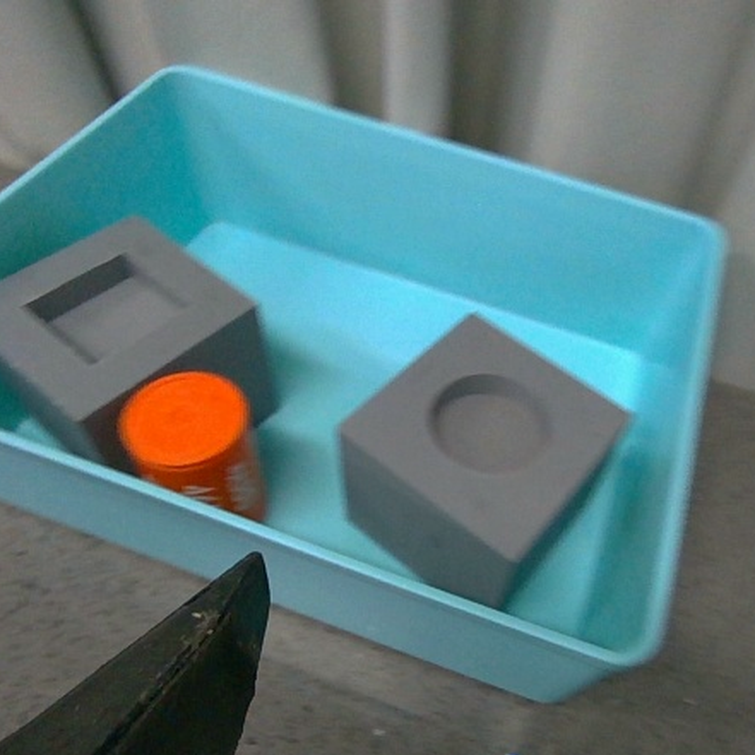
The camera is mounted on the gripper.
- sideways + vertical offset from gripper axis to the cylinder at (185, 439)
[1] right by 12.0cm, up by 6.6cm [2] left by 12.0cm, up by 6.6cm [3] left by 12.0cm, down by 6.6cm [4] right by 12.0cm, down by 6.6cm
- 3
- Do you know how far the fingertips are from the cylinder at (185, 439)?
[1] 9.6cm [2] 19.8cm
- 2
